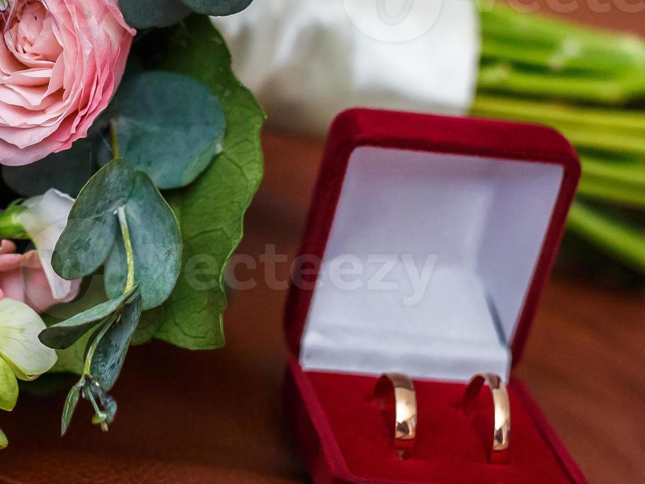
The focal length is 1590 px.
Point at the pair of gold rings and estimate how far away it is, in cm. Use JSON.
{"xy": [465, 405], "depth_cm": 37.7}
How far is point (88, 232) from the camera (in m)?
0.329
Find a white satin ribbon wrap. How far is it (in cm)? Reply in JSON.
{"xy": [353, 41], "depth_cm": 50.5}
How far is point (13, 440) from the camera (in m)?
0.375
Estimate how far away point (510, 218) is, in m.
0.396
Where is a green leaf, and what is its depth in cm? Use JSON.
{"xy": [210, 189], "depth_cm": 35.1}
